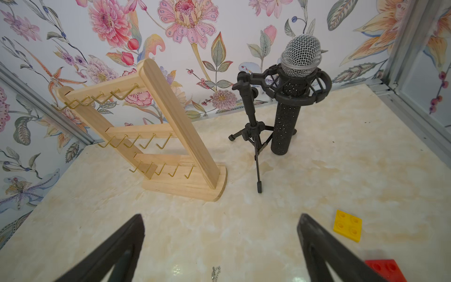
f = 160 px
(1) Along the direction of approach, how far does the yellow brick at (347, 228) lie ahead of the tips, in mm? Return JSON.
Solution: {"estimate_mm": 96}
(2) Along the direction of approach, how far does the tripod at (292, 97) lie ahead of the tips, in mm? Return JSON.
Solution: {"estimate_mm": 161}
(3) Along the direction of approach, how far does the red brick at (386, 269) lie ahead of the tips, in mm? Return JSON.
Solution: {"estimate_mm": 46}
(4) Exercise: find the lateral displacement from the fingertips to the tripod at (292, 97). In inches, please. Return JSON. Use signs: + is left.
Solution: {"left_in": -4.0}
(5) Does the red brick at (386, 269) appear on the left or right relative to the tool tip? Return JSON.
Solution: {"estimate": "right"}
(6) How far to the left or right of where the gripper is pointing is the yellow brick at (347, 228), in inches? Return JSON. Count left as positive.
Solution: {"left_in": -7.7}
